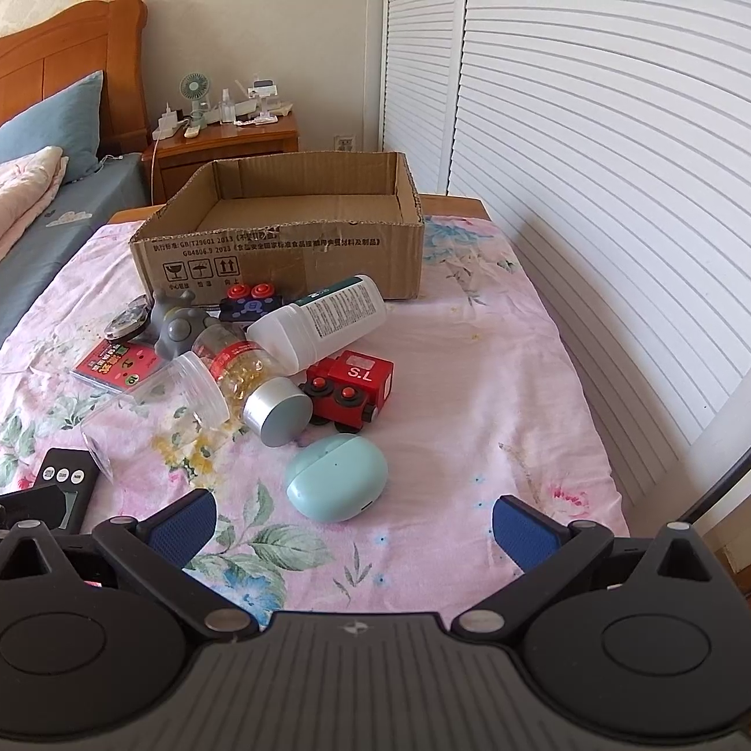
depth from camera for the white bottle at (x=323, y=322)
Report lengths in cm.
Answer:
The white bottle at (x=323, y=322) is at a depth of 27.7 centimeters.
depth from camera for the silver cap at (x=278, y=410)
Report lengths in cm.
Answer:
The silver cap at (x=278, y=410) is at a depth of 24.7 centimeters.
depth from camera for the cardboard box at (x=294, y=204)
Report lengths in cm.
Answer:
The cardboard box at (x=294, y=204) is at a depth of 50.9 centimeters.
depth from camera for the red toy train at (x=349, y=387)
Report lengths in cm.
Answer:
The red toy train at (x=349, y=387) is at a depth of 26.8 centimeters.
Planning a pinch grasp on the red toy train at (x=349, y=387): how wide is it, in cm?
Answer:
The red toy train at (x=349, y=387) is roughly 5.3 centimeters across.
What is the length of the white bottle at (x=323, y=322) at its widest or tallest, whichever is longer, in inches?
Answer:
The span of the white bottle at (x=323, y=322) along its longest direction is 3.5 inches.
